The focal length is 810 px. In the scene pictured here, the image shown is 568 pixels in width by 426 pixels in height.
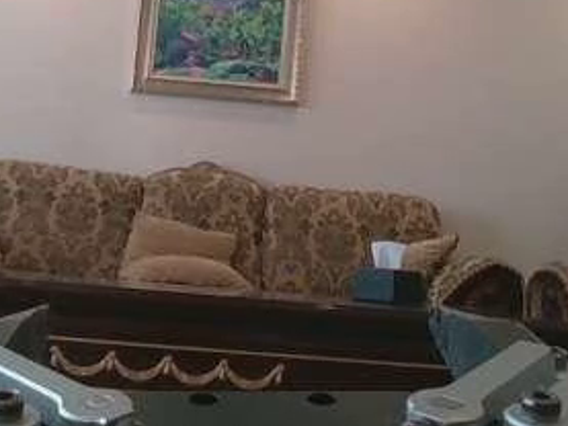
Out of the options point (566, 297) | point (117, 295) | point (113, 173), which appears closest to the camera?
point (117, 295)

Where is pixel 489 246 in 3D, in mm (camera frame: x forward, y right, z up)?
(3844, 939, -148)

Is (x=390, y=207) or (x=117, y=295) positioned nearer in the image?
(x=117, y=295)

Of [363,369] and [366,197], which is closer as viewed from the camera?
[363,369]

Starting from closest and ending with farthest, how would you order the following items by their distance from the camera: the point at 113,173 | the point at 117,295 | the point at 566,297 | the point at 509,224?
the point at 117,295
the point at 566,297
the point at 113,173
the point at 509,224

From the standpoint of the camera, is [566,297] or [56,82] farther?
[56,82]

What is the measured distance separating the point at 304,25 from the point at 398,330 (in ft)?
8.180

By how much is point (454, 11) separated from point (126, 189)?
5.969 ft

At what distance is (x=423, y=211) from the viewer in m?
3.518

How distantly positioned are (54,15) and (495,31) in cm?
213.2

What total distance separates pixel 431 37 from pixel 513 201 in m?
0.867

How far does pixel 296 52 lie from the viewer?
3801mm

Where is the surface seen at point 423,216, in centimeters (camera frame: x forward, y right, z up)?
(350.8, 58.7, -0.6)

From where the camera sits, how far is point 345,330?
160.0 centimetres

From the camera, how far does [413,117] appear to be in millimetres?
3863

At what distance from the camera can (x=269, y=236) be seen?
344.1cm

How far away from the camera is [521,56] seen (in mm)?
3953

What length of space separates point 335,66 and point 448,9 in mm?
632

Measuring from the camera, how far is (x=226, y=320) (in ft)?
5.153

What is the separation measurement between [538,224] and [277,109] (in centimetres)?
132.5

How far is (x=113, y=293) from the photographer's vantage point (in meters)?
1.512

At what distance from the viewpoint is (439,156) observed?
3.863 metres

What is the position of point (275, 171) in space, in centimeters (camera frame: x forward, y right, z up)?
(376.8, -4.1, 20.1)
